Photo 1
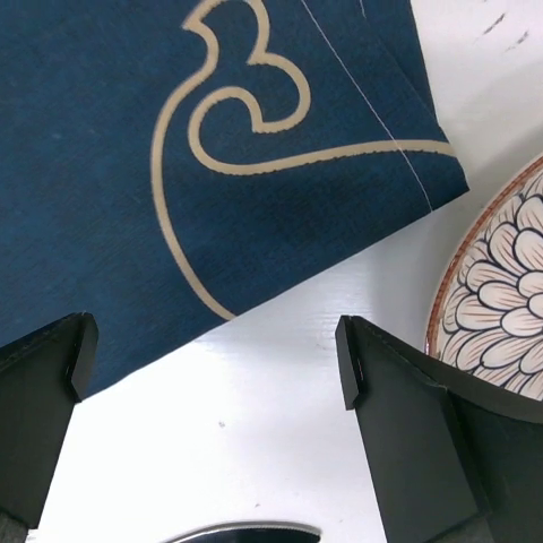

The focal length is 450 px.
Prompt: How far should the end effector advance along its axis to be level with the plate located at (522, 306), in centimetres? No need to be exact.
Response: Roughly 6 centimeters.

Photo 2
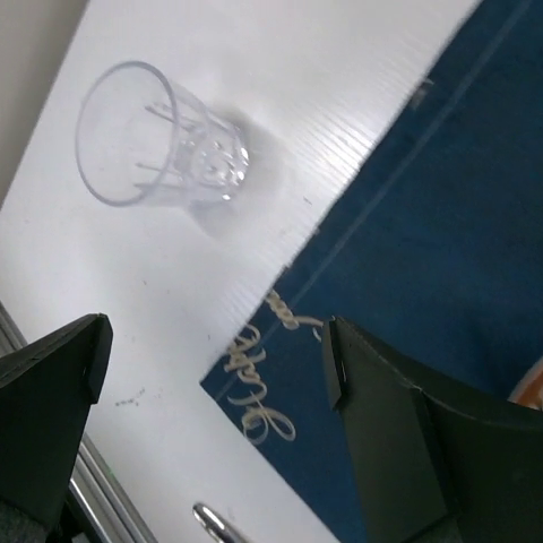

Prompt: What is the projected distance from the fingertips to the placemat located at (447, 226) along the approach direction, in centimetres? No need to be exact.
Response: Roughly 9 centimeters.

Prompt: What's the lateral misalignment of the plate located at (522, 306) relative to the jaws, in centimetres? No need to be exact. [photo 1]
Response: Right by 16 centimeters.

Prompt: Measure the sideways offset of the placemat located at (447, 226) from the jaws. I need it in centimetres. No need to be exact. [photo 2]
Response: Right by 12 centimeters.

